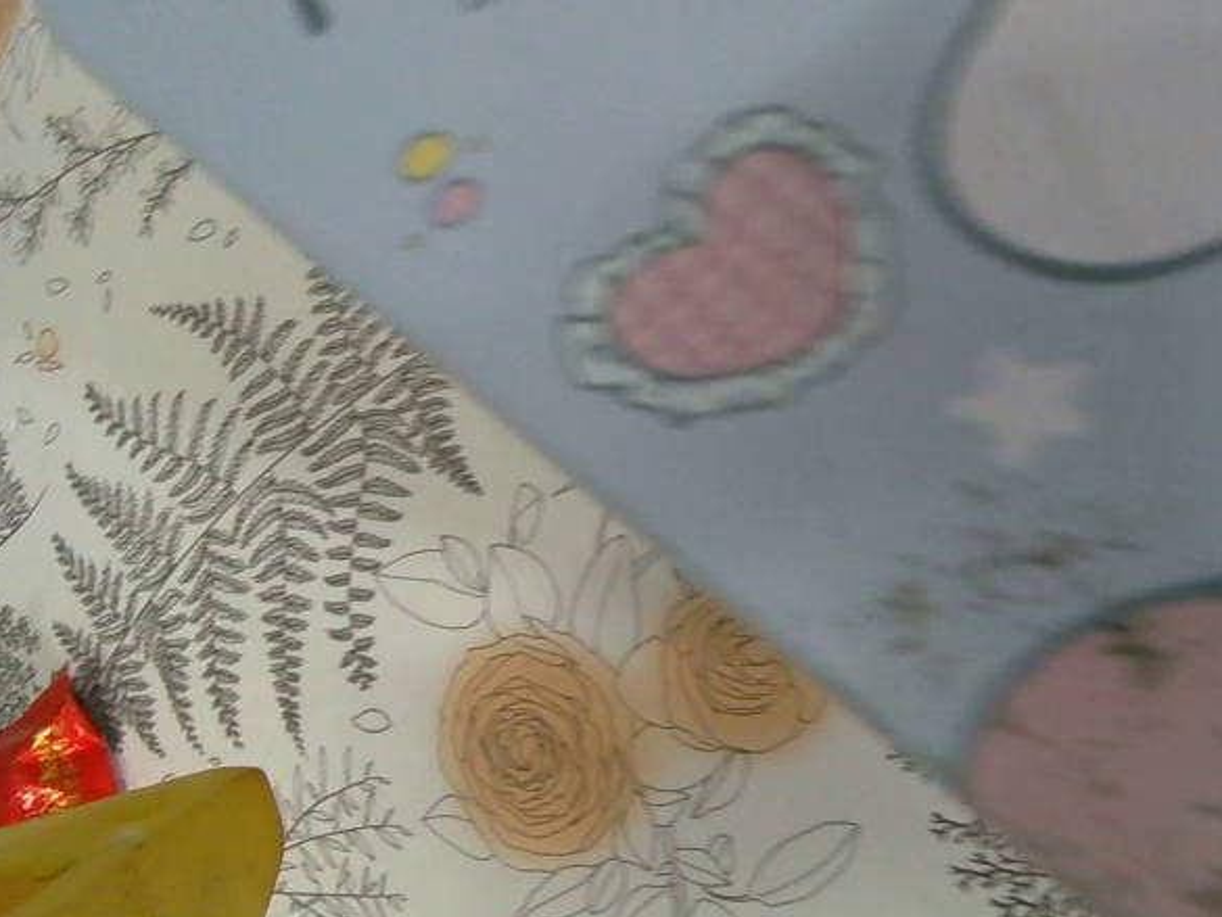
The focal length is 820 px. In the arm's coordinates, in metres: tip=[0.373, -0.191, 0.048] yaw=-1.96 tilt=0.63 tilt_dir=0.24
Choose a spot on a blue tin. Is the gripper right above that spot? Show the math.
Blue tin: pixel (828, 314)
Where the gripper would land: (765, 737)
Offset right in the picture ≈ 0.028 m
Offset up in the picture ≈ 0.042 m
Picture right, in the arm's axes = (cos(yaw), sin(yaw)) = (cos(-1.96), sin(-1.96)) = (-0.379, -0.925)
Picture up, in the arm's axes = (-sin(yaw), cos(yaw)) = (0.925, -0.379)
Move = offset right * picture right + offset up * picture up = 0.028 * (-0.379, -0.925) + 0.042 * (0.925, -0.379) = (0.028, -0.042) m
Target = tip + move = (0.373, -0.191) + (0.028, -0.042) = (0.401, -0.233) m
Distance to move = sqrt(0.028^2 + (-0.042)^2) = 0.050 m
Lined up (within 0.02 m)? 0.050 >= 0.02, so no
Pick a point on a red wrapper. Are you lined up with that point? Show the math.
Red wrapper: pixel (44, 759)
Where the gripper would land: (765, 737)
Offset right in the picture ≈ -0.162 m
Offset up in the picture ≈ -0.017 m
Picture right, in the arm's axes = (cos(yaw), sin(yaw)) = (cos(-1.96), sin(-1.96)) = (-0.379, -0.925)
Picture up, in the arm's axes = (-sin(yaw), cos(yaw)) = (0.925, -0.379)
Move = offset right * picture right + offset up * picture up = -0.162 * (-0.379, -0.925) + (-0.017) * (0.925, -0.379) = (0.046, 0.156) m
Target = tip + move = (0.373, -0.191) + (0.046, 0.156) = (0.419, -0.035) m
Distance to move = sqrt(0.046^2 + 0.156^2) = 0.163 m
Lined up (within 0.02 m)? 0.163 >= 0.02, so no
